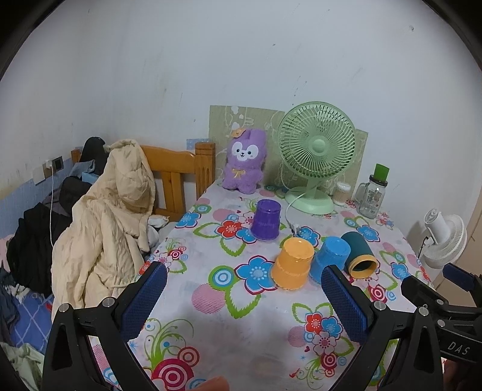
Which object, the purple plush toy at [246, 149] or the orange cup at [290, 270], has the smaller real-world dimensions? the orange cup
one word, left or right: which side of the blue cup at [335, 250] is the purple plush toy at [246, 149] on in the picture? left
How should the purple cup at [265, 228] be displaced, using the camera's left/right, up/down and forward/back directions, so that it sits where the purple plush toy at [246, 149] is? left: 36 mm, up: 240 mm, forward: 186 mm
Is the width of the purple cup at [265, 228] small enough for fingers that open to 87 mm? yes
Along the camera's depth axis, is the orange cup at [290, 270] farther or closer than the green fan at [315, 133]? closer
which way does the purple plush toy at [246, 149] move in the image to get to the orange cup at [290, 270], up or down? down
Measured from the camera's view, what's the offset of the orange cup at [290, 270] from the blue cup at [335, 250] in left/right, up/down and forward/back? left: 82 mm, down: 28 mm, back: 5 mm
